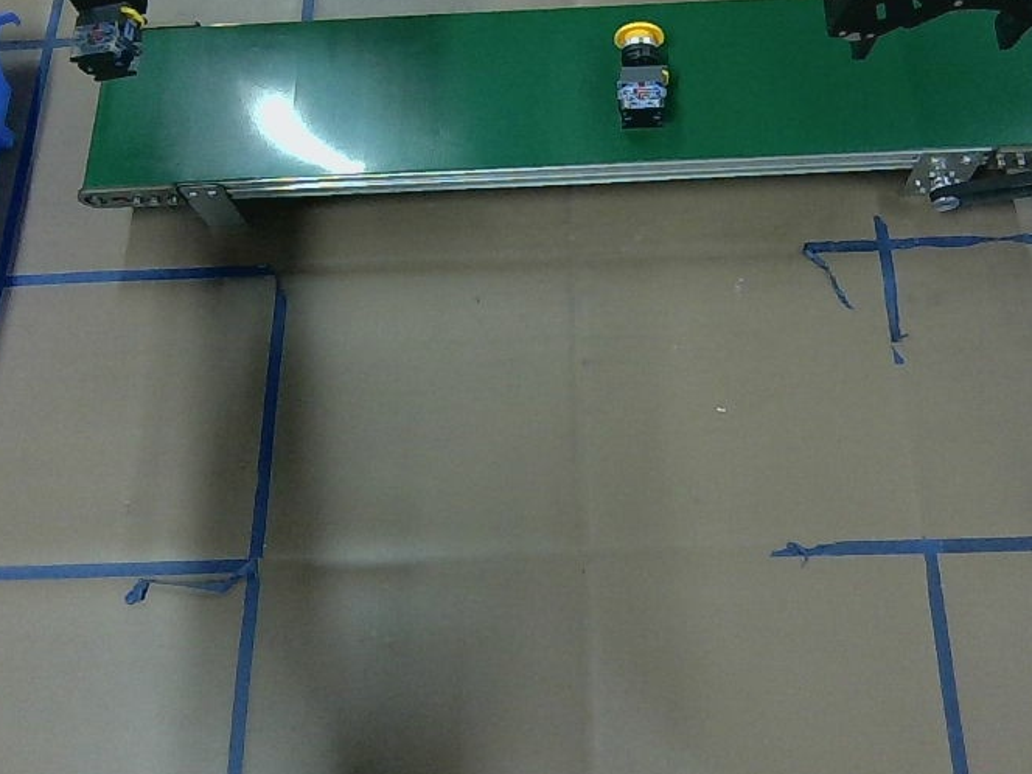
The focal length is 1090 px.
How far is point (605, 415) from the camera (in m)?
0.828
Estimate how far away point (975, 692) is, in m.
0.737
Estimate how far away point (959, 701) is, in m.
0.735
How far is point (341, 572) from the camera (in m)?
0.794
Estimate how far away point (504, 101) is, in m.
0.870
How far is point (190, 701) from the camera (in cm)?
76.2
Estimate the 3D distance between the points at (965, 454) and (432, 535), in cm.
39.8
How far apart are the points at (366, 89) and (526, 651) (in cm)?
45.3
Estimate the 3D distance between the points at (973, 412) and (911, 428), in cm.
5.0
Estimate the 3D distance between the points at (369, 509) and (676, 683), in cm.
25.3
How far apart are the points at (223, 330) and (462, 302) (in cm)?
19.4
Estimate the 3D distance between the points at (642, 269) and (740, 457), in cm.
16.9
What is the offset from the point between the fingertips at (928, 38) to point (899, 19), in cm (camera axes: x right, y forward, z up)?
-4.0, -6.8, -0.4
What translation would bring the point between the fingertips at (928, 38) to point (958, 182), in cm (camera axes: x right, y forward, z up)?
8.2, 17.0, -7.8
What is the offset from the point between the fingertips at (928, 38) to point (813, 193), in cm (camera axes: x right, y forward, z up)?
-2.3, 20.9, -8.3
